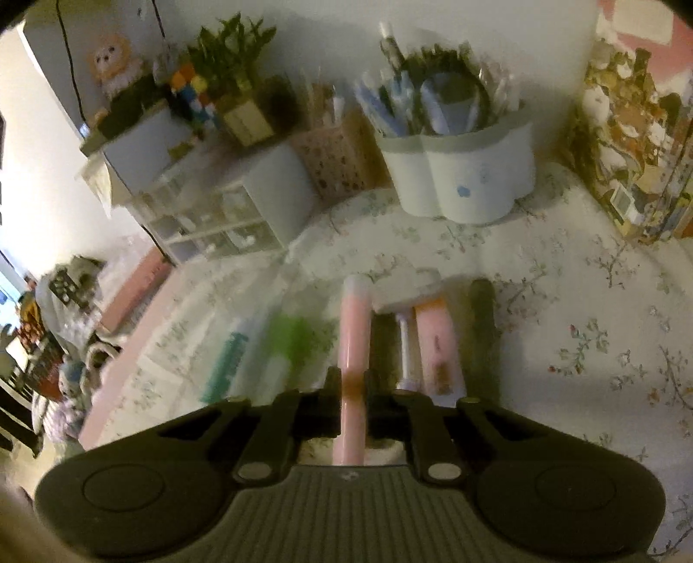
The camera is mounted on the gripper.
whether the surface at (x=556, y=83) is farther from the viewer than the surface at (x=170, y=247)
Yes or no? no
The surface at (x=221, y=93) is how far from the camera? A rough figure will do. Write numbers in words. thirty-two centimetres
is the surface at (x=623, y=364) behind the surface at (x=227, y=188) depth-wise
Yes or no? no
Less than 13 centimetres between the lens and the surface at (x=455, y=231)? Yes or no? no
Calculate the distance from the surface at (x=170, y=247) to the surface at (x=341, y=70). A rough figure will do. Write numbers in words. thirty-five centimetres
